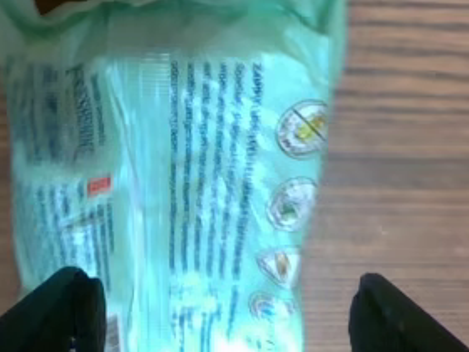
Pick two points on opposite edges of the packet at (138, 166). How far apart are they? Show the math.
Actual span ~ 6.2 cm
Edge pixels: (12, 154), (315, 184)
Span in pixels = sqrt((315 - 12)**2 + (184 - 154)**2) = 304 px
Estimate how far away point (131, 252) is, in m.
0.117
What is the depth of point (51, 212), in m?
0.112
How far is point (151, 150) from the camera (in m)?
0.107
